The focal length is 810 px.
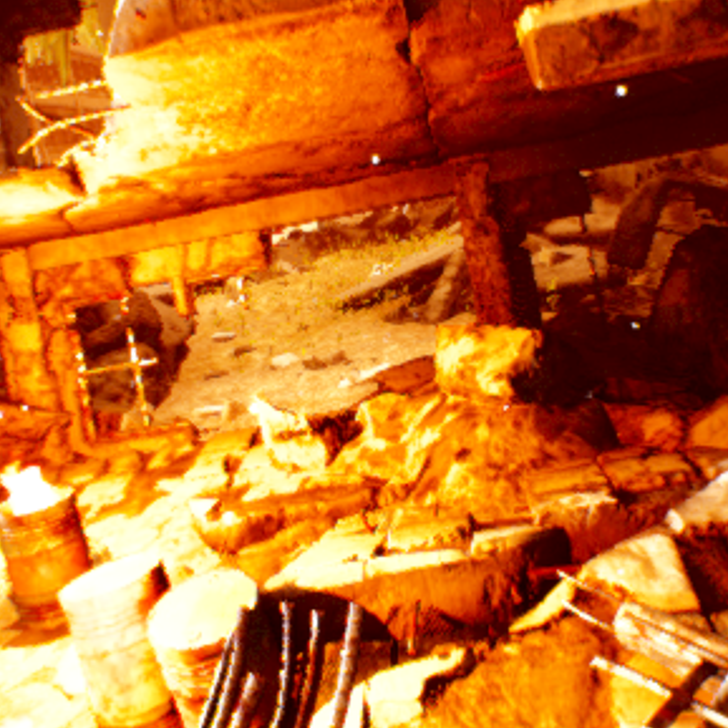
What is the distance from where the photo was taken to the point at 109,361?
1154cm

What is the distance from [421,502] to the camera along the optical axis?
20.1ft

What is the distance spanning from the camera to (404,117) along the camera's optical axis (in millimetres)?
5731

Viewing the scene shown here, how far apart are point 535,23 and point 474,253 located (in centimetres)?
461

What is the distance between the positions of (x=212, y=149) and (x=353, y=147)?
1.23 meters

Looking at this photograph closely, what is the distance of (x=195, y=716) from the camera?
3965 millimetres

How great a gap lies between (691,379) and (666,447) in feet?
3.56

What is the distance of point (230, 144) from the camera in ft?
19.3

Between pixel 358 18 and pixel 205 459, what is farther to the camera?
pixel 205 459

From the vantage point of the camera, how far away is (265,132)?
211 inches

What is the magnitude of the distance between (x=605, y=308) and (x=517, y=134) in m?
3.07

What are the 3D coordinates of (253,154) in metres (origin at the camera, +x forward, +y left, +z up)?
(6.19, 0.86, 1.64)

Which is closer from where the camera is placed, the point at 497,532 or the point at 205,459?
the point at 497,532

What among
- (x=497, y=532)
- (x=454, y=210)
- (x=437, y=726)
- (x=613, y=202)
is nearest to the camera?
(x=437, y=726)

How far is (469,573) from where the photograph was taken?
14.8 ft

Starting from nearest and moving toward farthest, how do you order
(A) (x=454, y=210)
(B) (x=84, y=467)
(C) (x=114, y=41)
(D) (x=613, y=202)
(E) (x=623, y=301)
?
(C) (x=114, y=41)
(B) (x=84, y=467)
(E) (x=623, y=301)
(D) (x=613, y=202)
(A) (x=454, y=210)

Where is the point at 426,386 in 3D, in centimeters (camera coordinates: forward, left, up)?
(717, -56, -18)

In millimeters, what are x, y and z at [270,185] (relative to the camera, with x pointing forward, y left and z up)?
(7553, 877, 1708)

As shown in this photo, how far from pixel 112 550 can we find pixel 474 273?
4242 mm

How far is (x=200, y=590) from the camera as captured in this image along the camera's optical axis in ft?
13.5

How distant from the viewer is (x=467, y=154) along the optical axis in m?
7.87

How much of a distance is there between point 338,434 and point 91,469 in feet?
9.67

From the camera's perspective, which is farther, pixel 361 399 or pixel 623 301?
pixel 623 301
